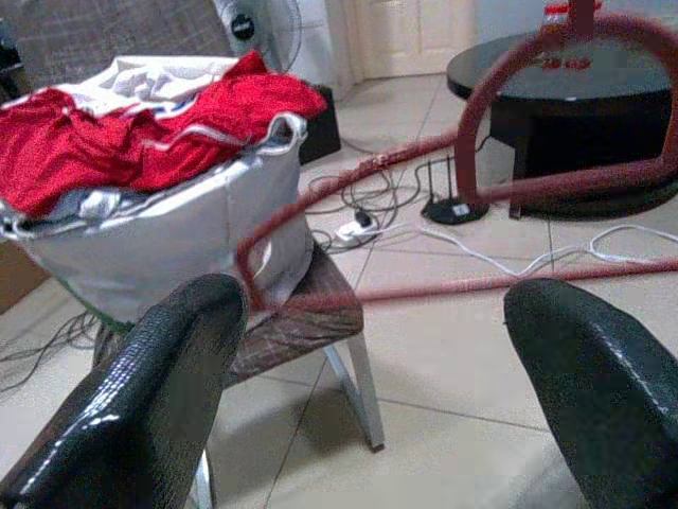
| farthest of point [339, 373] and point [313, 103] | point [339, 373] |
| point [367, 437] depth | 93.3cm |
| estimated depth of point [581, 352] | 7.5cm |
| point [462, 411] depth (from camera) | 94.8cm |
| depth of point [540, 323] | 8.9cm |
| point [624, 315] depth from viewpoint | 7.5cm |
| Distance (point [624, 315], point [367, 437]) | 94.1cm |
